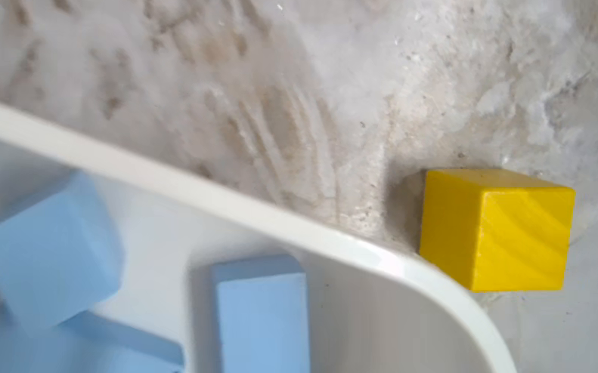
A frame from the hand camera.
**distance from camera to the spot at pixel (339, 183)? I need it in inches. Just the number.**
7.0

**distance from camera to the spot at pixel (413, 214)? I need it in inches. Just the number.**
7.4

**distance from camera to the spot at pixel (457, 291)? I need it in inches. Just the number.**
4.7

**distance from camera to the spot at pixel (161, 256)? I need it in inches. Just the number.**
6.4

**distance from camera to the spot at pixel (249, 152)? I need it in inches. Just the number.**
6.6

